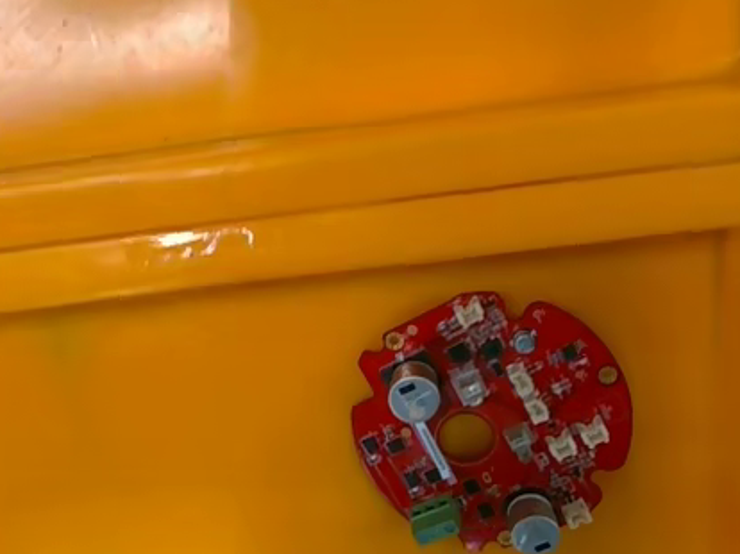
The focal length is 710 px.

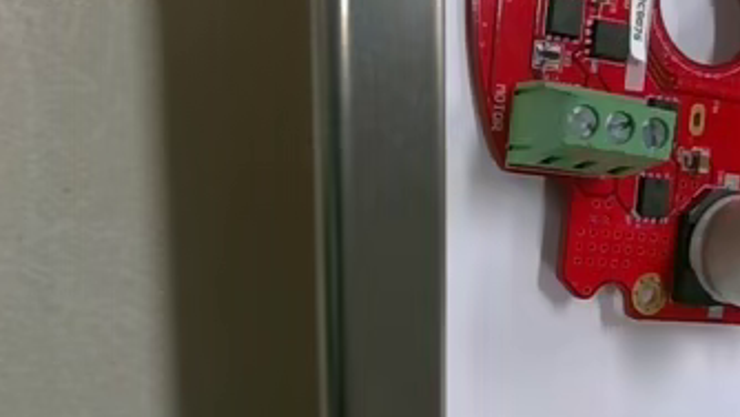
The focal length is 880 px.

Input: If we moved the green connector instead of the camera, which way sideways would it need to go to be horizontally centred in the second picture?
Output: left
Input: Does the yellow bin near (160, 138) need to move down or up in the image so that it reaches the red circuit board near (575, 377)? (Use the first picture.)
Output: down
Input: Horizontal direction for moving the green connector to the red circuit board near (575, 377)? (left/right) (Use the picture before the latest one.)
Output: right
